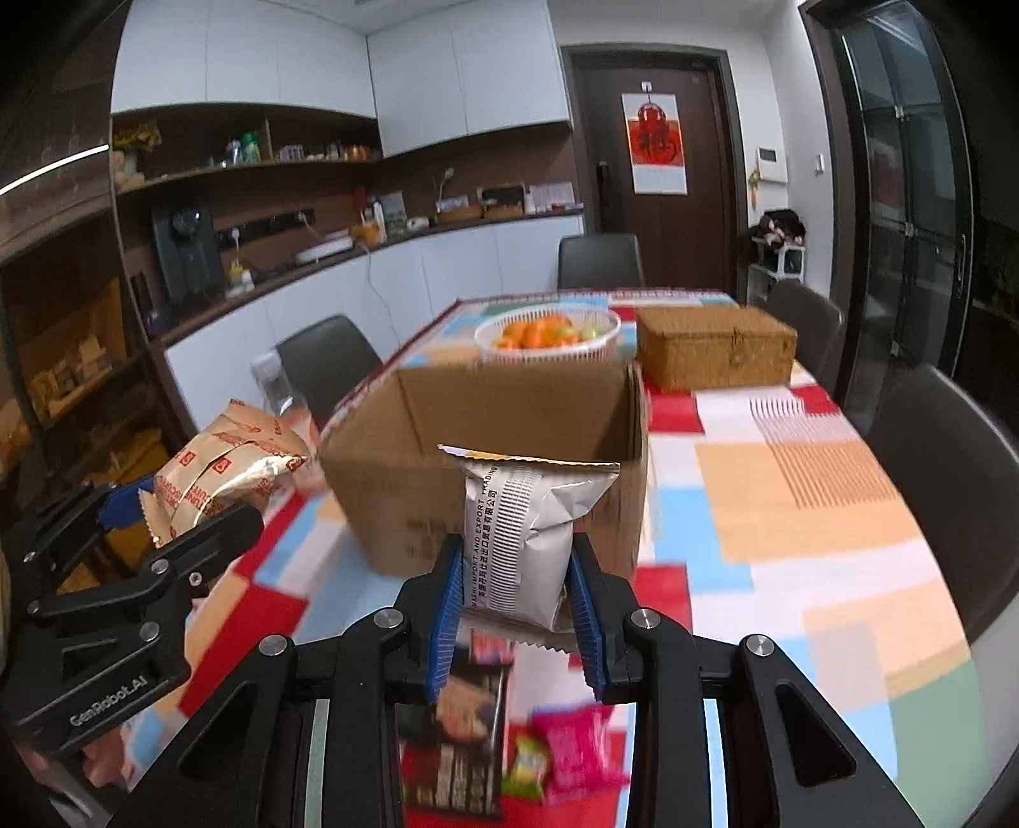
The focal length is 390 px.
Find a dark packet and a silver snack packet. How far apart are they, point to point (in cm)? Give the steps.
Dark packet: at (459, 746), depth: about 19.2 cm
Silver snack packet: at (529, 542), depth: about 9.5 cm
Offset across the image: about 17.4 cm
Depth offset = 19.2 - 9.5 = 9.7 cm
Straight-line distance = sqrt(offset across the image^2 + depth offset^2) = sqrt(17.4^2 + 9.7^2) = 19.9 cm
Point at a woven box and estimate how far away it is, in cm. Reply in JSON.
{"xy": [714, 344], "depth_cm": 51.4}
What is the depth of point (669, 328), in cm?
53.1
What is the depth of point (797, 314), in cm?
67.5
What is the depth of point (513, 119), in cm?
145.6
